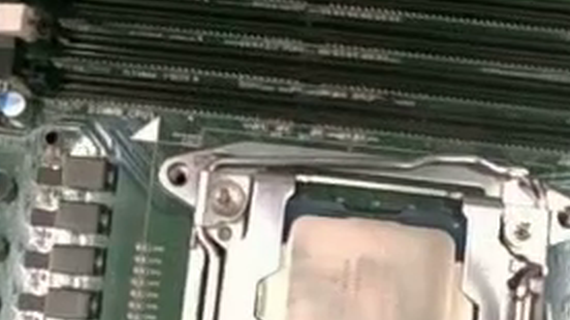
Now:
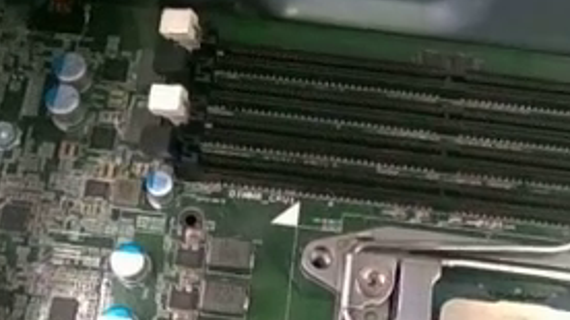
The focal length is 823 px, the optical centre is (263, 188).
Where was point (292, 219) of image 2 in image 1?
[151, 135]
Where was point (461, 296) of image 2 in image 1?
[313, 212]
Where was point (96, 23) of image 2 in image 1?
out of view
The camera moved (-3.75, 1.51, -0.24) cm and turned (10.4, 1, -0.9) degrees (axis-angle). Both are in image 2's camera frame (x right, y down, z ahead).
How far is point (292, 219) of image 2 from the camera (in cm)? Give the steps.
In image 1: (151, 135)
Lens distortion: small
Corrected for the turn = (151, 135) rotated by (-10.4, -1, 0.9) degrees = (135, 283)
Parallax in x = 135 - 292 = -157 px
Pixels from centre = 135 - 263 = -128 px
Depth = (focal length * move right - pixels from centre * move ahead) / parallax = (823 * (-3.75) - (-128) * (-0.24)) / (-157) = (-3086.25 - 30.72) / (-157) = -3116.97 / (-157) = 19.9 cm
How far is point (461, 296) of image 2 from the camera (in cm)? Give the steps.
In image 1: (313, 212)
Lens distortion: small
Corrected for the turn = (313, 212) rotated by (-10.4, -1, 0.9) degrees = (298, 365)
Parallax in x = 298 - 461 = -163 px
Pixels from centre = 298 - 263 = 35 px
Depth = (focal length * move right - pixels from centre * move ahead) / parallax = (823 * (-3.75) - 35 * (-0.24)) / (-163) = (-3086.25 - (-8.4)) / (-163) = -3077.85 / (-163) = 18.9 cm
